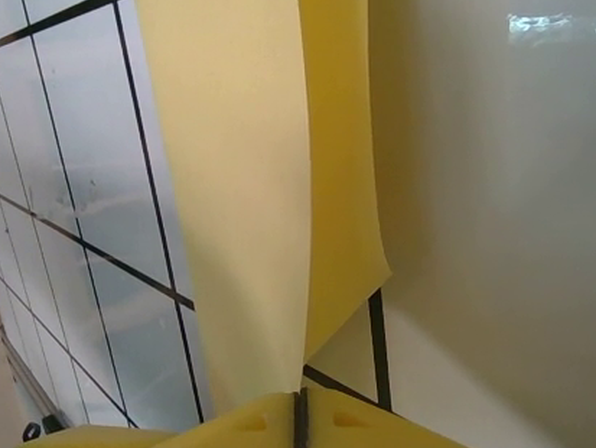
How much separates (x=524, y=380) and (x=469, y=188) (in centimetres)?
3.2

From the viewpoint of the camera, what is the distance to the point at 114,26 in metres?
0.18

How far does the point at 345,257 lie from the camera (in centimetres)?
10.9

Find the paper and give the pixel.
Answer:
[247,120]

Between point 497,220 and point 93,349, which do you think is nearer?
point 497,220

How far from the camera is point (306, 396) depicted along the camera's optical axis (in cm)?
8.9

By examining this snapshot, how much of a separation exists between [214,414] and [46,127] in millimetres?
159

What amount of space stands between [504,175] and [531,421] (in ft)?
0.14

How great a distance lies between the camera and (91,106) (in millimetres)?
213

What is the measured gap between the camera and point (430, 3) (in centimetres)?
8.5

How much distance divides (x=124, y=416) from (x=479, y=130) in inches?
11.27

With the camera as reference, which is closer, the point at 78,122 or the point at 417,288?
the point at 417,288

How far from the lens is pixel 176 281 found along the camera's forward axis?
196 millimetres

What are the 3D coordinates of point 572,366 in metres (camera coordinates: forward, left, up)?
(0.085, -0.040, -0.021)

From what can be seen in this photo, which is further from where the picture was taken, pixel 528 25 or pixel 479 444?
pixel 479 444

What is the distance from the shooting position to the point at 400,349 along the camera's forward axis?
0.11 m

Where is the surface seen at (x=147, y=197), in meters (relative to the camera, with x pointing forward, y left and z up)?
(0.194, 0.051, 0.009)

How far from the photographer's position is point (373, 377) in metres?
0.12
